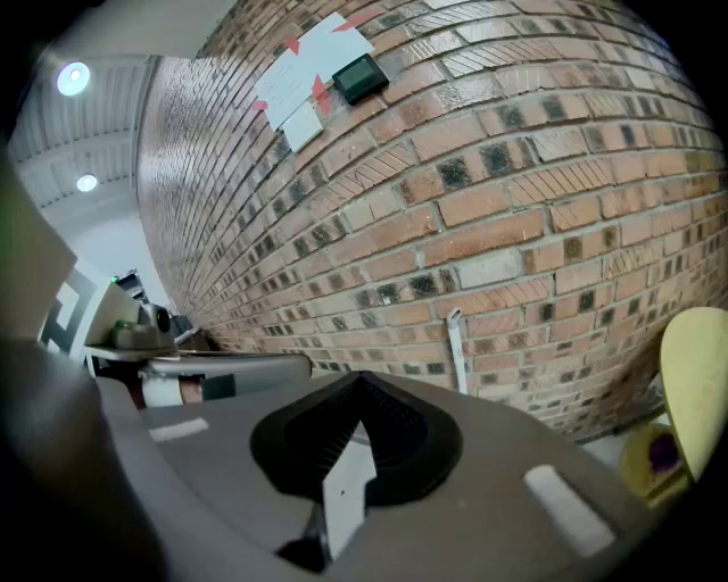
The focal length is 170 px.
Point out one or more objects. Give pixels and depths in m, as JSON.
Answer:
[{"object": "handle", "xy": [456, 350], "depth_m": 0.360}]

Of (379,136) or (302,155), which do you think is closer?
(379,136)

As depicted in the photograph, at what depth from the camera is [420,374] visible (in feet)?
1.471

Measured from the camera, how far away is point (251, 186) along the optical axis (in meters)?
0.413

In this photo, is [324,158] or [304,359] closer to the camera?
[304,359]

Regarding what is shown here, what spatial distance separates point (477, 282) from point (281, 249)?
0.494 meters

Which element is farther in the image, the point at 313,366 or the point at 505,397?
the point at 313,366

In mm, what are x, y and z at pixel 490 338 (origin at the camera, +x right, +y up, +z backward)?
(281, -110, -322)

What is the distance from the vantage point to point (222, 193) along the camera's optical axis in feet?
1.576

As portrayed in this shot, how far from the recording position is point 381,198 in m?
0.302

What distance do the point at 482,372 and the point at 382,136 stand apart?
1.869 ft

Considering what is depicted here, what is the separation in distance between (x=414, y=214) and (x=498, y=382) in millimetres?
473

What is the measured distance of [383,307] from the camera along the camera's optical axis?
404 mm

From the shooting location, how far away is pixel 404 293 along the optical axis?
1.199 ft

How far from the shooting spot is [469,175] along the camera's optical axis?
226 millimetres

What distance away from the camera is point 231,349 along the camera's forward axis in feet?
3.975

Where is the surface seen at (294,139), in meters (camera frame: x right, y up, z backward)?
(-0.156, 0.336, -0.298)

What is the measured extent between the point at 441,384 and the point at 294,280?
0.531m
